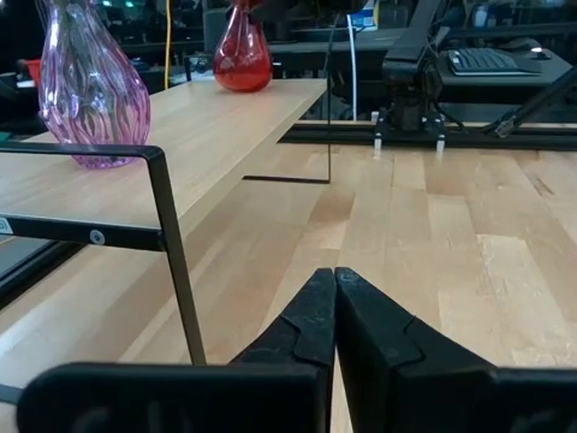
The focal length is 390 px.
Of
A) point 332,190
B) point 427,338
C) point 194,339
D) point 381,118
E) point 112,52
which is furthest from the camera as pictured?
point 381,118

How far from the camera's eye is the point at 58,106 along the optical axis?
21.6 centimetres

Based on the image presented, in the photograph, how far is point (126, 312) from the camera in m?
0.347

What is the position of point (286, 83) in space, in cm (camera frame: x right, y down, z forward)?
(-0.3, -17.0, 49.9)

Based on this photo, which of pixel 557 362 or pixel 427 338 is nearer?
pixel 427 338

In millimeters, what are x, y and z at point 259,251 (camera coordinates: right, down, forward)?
(-32, 39, 425)

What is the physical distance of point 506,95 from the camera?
90.8 cm

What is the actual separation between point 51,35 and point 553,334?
0.394 meters

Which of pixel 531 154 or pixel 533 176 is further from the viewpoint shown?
pixel 531 154

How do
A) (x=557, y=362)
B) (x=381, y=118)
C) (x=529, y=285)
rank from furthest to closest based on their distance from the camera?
(x=381, y=118)
(x=529, y=285)
(x=557, y=362)

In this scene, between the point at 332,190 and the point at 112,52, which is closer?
the point at 112,52

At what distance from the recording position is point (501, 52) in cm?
117.0

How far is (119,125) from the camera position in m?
0.225

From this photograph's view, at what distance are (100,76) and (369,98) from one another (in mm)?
951

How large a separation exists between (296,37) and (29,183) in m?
1.048

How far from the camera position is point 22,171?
0.784 feet

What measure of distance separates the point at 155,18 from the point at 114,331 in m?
3.710

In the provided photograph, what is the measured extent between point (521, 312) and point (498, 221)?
0.527ft

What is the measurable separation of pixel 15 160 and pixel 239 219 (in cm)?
26.9

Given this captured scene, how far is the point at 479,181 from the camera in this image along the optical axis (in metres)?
0.564

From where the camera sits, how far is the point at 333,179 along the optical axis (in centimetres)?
59.7

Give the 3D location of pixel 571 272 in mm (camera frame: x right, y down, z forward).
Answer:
(266, 53, 364)

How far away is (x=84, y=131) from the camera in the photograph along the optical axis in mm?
219
